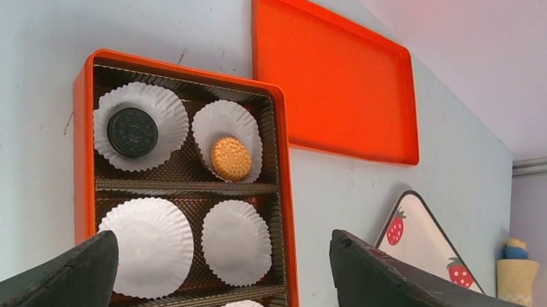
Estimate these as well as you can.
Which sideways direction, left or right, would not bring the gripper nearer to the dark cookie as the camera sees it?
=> right
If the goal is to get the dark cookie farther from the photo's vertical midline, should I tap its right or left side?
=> right
